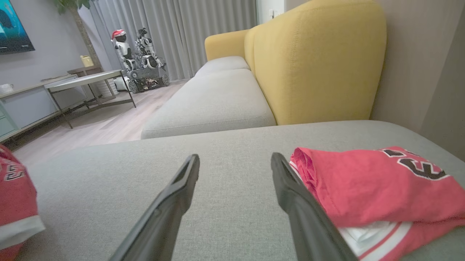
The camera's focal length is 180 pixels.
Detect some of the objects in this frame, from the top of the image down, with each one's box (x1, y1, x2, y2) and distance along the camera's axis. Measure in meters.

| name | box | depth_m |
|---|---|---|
| gray curtain | [91, 0, 257, 80] | 3.346 |
| yellow gray sofa | [142, 0, 386, 138] | 0.523 |
| humanoid robot | [136, 27, 166, 71] | 3.201 |
| humanoid robot | [112, 30, 137, 72] | 3.229 |
| yellow gray sofa | [16, 53, 465, 261] | 0.337 |
| red jersey | [290, 147, 465, 260] | 0.211 |

